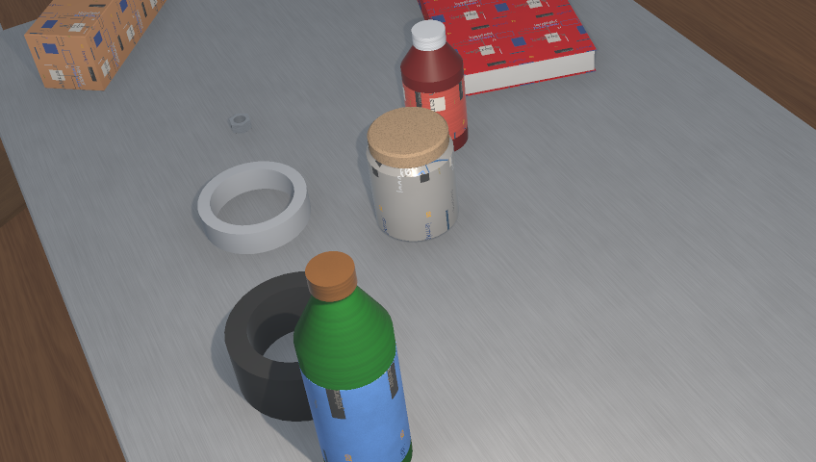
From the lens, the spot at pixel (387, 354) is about 26.4 inches away.
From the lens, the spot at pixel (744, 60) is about 91.7 inches away.
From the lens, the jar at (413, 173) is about 34.2 inches away.
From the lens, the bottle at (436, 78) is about 37.4 inches away.
